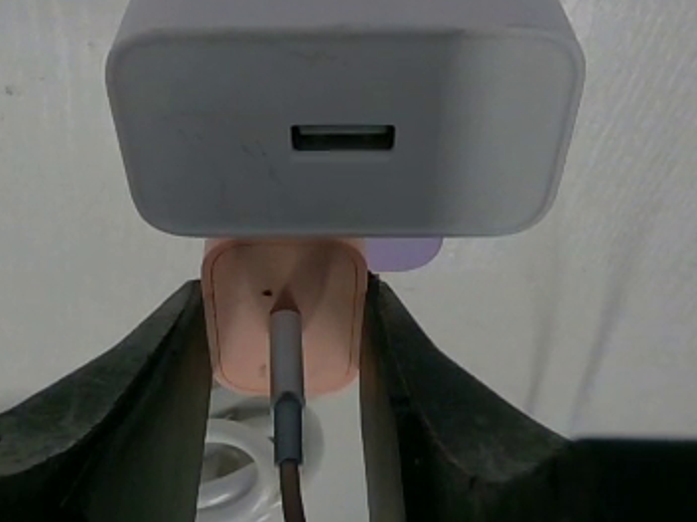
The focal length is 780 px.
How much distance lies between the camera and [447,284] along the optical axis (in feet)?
0.771

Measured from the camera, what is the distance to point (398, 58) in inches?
3.23

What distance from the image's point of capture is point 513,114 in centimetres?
8.7

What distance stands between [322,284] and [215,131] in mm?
48

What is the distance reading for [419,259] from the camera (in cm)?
18.4

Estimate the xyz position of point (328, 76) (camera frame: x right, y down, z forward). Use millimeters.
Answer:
(-2, -20, 83)

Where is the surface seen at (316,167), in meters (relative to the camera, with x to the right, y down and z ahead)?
(-0.004, -0.011, 0.091)

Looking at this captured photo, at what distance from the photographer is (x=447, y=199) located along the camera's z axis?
0.095 metres

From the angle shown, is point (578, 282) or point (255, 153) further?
point (578, 282)

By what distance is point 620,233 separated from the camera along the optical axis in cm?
22.2

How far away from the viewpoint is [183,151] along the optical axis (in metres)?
0.090

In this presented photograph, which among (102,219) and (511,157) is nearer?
(511,157)

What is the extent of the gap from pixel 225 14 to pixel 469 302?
0.561ft

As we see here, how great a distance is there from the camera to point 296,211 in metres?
0.096

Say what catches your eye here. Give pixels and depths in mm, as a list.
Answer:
- white charger (344,50): 81 mm

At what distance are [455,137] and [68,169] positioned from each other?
5.59 inches

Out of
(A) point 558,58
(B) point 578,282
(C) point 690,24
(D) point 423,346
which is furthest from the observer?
(B) point 578,282

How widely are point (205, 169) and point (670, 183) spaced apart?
0.515ft
